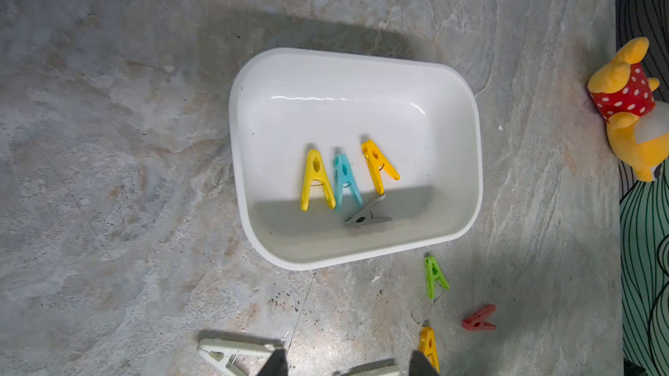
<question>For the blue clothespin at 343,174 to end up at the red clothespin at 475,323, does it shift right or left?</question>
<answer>right</answer>
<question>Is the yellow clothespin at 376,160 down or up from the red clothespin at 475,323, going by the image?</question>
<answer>up</answer>
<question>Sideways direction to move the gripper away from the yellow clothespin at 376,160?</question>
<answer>left</answer>
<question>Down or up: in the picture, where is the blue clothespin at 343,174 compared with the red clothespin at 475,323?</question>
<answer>up</answer>
